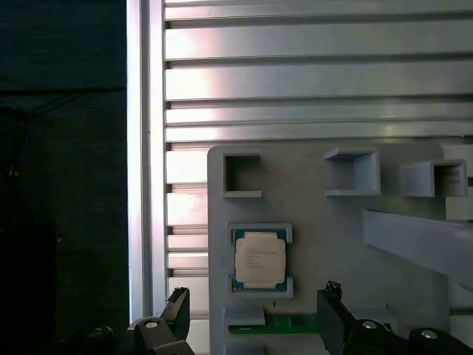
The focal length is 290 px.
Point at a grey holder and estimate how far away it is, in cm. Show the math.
Pixel: (439, 177)
Edges: (434, 160), (434, 196)
Size in pixels = 196 - 160 = 36 px
Actual size: about 2.9 cm
Depth = focal length * actual size / size in pixels = 290 * 2.9 / 36 = 23.4 cm
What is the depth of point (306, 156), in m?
0.270
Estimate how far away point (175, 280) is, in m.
0.276
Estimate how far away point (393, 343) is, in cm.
9.6
